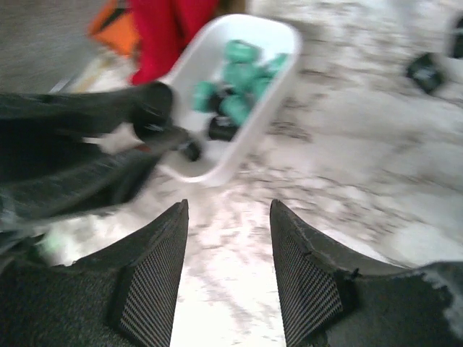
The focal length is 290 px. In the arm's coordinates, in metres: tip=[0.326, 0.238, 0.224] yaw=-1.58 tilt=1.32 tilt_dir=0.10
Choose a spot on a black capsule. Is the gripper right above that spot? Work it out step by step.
Black capsule: at (222, 129)
Going straight down, the gripper lands at: (297, 259)
Gap right in the picture ≈ -0.082 m
Gap up in the picture ≈ 0.173 m
Picture right, in the arm's axes = (cos(yaw), sin(yaw)) = (cos(-1.58), sin(-1.58)) = (-0.009, -1.000)
Picture up, in the arm's axes = (-sin(yaw), cos(yaw)) = (1.000, -0.009)
Move = gap right × picture right + gap up × picture up = -0.082 × (-0.009, -1.000) + 0.173 × (1.000, -0.009) = (0.174, 0.080) m
Goal = tip + move = (0.326, 0.238) + (0.174, 0.080) = (0.500, 0.318) m
Length of the move = √(0.174² + 0.080²) = 0.192 m
Lined up (within 0.02 m)? 0.192 ≥ 0.02, so no
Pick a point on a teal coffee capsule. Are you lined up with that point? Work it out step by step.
Teal coffee capsule: at (205, 90)
Going straight down, the gripper lands at: (297, 259)
Gap right in the picture ≈ -0.108 m
Gap up in the picture ≈ 0.246 m
Picture right, in the arm's axes = (cos(yaw), sin(yaw)) = (cos(-1.58), sin(-1.58)) = (-0.009, -1.000)
Picture up, in the arm's axes = (-sin(yaw), cos(yaw)) = (1.000, -0.009)
Move = gap right × picture right + gap up × picture up = -0.108 × (-0.009, -1.000) + 0.246 × (1.000, -0.009) = (0.247, 0.106) m
Goal = tip + move = (0.326, 0.238) + (0.247, 0.106) = (0.573, 0.344) m
Length of the move = √(0.247² + 0.106²) = 0.269 m
Lined up (within 0.02 m)? 0.269 ≥ 0.02, so no
